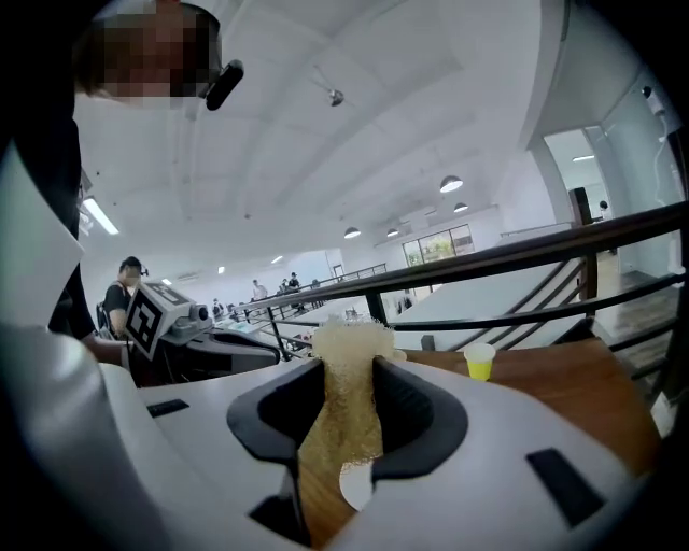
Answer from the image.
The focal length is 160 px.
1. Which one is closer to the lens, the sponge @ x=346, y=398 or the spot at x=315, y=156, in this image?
Pretty sure it's the sponge @ x=346, y=398.
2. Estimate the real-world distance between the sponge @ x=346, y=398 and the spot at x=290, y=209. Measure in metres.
Roughly 4.98 metres in a straight line.
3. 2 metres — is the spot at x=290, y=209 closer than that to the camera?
No.
